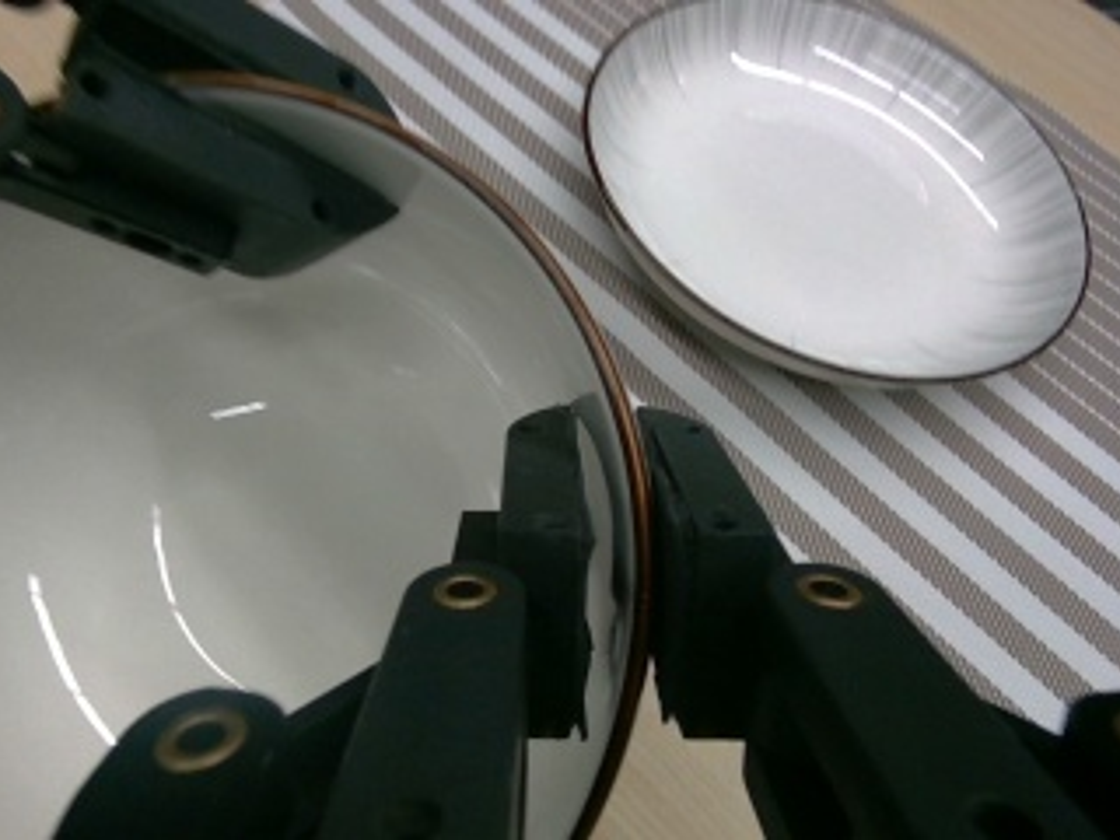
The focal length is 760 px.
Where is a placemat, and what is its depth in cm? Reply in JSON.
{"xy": [1051, 495], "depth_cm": 24.9}
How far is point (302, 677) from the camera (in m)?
0.133
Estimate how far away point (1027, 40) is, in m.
0.375
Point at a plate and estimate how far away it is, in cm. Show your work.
Location: (841, 194)
Edges: (603, 192), (1072, 192)
Apparent size = 1072 - 603 = 469 px
Actual size ~ 17.2 cm
Depth = focal length * actual size / apparent size = 760 * 17.2 / 469 = 27.9 cm
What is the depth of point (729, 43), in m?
0.305
